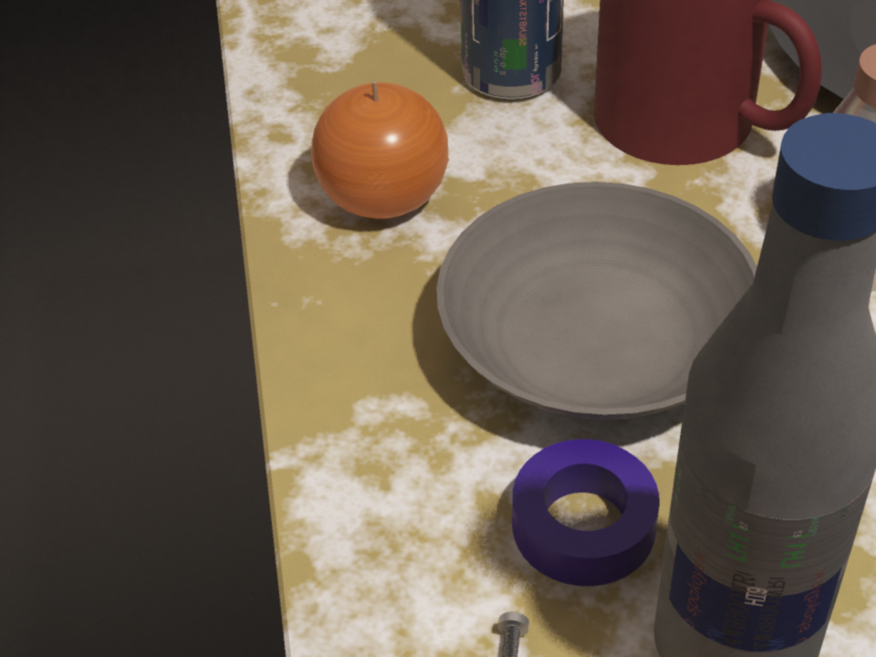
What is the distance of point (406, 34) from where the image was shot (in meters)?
0.795

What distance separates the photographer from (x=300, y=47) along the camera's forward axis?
79.0cm

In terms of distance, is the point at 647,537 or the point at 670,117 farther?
the point at 670,117

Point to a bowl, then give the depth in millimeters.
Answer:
(591, 296), 645 millimeters

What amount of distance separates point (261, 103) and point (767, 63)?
0.271 metres

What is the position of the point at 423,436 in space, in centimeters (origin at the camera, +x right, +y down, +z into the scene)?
(-0.6, 4.5, 59.8)

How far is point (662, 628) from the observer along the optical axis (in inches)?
20.10

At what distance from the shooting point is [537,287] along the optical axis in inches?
25.53

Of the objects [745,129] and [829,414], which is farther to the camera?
[745,129]

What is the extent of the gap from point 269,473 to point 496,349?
0.111m

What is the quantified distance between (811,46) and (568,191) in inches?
5.02

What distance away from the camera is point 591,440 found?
1.866 ft

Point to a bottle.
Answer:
(781, 418)

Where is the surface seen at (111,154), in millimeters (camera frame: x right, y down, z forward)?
(-437, -233, 1915)

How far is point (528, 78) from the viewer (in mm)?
737

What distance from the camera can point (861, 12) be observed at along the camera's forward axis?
0.787 metres

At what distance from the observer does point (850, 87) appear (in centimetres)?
72.4

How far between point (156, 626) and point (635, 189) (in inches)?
36.10

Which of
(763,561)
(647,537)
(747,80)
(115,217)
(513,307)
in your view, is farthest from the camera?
(115,217)
